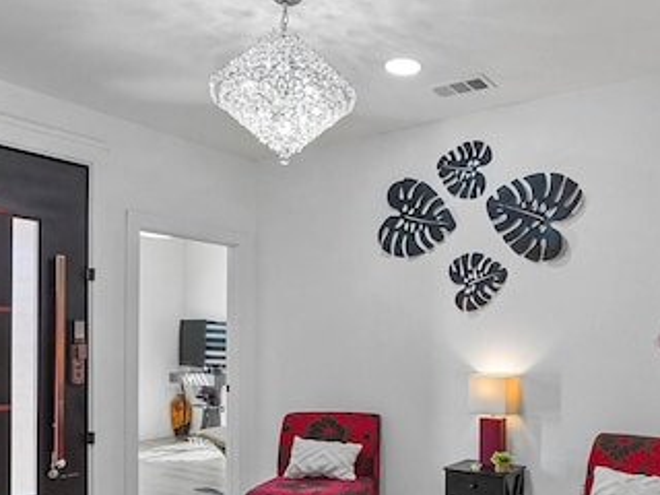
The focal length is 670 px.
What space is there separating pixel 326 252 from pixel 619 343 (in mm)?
2255

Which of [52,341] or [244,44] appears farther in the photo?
[52,341]

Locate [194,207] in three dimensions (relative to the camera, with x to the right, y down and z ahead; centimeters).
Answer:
(-93, -26, 504)

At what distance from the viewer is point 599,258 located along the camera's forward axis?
142 inches

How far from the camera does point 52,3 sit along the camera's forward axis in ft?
10.4

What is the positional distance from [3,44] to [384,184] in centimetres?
226

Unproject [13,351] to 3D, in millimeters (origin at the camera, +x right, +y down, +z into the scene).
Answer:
(-1735, 604, 4018)

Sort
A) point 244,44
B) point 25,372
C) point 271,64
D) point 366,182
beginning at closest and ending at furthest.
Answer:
point 271,64
point 244,44
point 25,372
point 366,182

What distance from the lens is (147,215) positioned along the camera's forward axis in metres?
4.74

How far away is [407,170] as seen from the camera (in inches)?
180

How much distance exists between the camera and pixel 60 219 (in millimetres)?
4303

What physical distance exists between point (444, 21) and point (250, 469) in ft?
11.9

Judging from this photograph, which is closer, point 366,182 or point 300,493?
point 300,493

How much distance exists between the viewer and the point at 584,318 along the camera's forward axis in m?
3.61

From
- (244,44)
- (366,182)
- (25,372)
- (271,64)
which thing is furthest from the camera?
(366,182)

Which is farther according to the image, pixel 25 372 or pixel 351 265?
pixel 351 265

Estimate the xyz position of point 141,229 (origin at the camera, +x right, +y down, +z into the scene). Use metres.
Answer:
(-1.21, -0.09, 4.69)

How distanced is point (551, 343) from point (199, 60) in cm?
243

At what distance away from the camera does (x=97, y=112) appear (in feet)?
14.9

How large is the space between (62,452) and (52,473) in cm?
13

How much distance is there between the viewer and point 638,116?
11.6ft

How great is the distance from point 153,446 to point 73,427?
14.1ft

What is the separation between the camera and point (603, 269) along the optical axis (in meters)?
3.58
